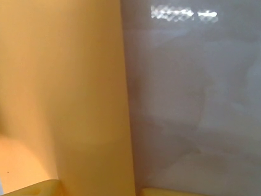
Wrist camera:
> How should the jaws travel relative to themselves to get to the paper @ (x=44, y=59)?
Left: 2 centimeters, up: 5 centimeters and forward: 0 centimeters.
